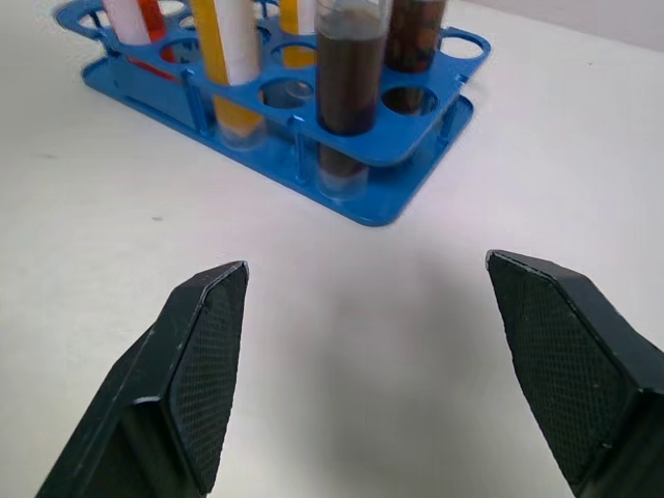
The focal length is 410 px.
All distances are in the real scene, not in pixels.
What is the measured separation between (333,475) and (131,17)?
0.250 m

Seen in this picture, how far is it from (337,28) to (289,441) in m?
0.153

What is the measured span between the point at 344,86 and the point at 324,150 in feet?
0.119

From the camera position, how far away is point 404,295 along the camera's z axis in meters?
0.186

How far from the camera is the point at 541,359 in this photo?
0.252 ft

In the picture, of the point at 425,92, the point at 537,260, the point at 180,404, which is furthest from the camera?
the point at 425,92

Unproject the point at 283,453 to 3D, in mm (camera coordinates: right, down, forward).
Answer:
(-15, 74, 143)

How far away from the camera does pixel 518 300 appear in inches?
3.43

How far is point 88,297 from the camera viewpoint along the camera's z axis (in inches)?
7.21

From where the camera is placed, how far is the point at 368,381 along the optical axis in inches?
6.23

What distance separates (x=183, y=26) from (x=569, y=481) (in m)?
0.289

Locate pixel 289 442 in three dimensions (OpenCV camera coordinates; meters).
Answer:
(-0.013, 0.071, 0.145)

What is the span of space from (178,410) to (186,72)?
0.203 metres

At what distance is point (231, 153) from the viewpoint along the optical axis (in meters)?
0.239

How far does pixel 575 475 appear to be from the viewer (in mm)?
67

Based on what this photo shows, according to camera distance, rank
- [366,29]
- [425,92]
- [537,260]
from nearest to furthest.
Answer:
[537,260] → [366,29] → [425,92]

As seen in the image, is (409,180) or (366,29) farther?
(409,180)

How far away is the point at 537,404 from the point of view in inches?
3.06

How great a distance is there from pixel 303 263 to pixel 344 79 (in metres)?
0.085

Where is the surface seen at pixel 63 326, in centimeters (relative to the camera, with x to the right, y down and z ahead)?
(-11.2, 3.5, 17.4)

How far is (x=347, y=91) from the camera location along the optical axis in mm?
172

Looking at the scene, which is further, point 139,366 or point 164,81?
point 164,81

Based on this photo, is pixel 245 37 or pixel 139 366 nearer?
pixel 139 366
